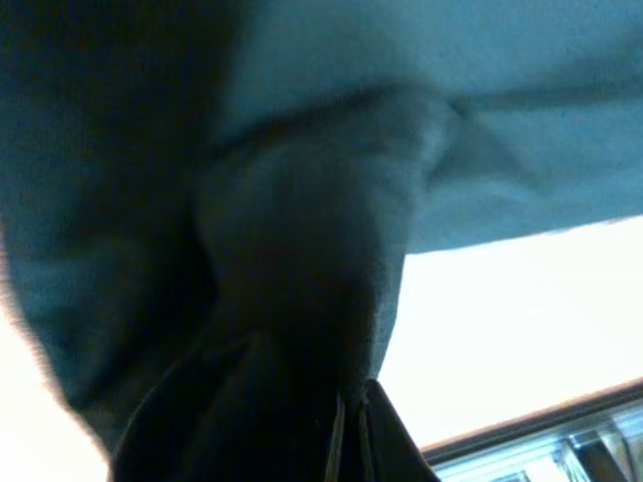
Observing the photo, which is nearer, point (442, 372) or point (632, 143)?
point (632, 143)

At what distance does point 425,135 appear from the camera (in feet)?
0.499

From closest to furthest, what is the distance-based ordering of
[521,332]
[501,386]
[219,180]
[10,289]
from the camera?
[219,180], [10,289], [521,332], [501,386]

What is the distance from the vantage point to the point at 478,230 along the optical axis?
0.618ft

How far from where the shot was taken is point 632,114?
0.160m

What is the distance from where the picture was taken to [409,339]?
244 millimetres

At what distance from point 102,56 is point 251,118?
0.045m

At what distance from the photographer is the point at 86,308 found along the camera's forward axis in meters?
0.179

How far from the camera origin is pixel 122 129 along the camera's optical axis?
145 mm

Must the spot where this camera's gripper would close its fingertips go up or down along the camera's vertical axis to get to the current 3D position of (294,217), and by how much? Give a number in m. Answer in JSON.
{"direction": "up", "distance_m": 0.042}

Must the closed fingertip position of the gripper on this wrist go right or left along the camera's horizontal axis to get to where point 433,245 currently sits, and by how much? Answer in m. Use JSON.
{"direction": "right", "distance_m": 0.044}

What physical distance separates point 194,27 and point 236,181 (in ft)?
0.164

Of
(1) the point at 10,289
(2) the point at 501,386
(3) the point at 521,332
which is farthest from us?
(2) the point at 501,386

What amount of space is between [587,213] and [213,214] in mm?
165

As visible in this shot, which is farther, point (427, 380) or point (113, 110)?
point (427, 380)

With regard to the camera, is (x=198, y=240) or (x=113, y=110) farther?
(x=198, y=240)

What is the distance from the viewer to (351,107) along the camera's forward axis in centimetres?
14.9

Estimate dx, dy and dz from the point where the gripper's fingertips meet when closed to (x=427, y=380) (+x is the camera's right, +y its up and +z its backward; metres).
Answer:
(0.062, -0.056, -0.180)

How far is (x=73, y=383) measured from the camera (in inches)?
7.99

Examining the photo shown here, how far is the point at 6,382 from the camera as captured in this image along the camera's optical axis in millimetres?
215

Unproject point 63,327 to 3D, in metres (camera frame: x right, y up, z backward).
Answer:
(-0.105, -0.035, -0.185)

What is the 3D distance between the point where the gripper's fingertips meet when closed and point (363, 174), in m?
0.082

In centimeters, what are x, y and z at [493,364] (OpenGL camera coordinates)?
(11.3, -8.1, -27.6)

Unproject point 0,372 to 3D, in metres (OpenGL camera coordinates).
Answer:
(-0.148, -0.061, -0.210)

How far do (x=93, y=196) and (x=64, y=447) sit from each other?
182mm

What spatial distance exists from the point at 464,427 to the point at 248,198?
0.880 ft

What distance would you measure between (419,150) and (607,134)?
0.078m
